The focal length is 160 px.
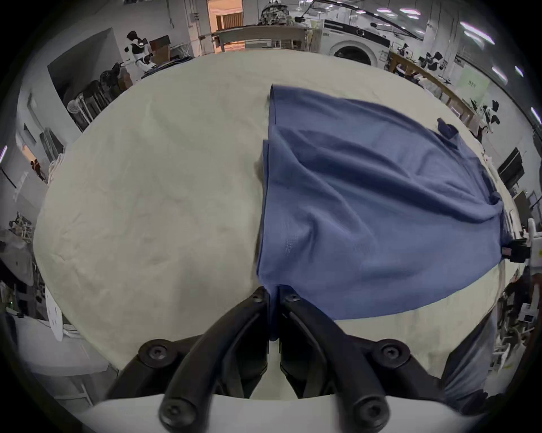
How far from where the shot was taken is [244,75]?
0.258 metres
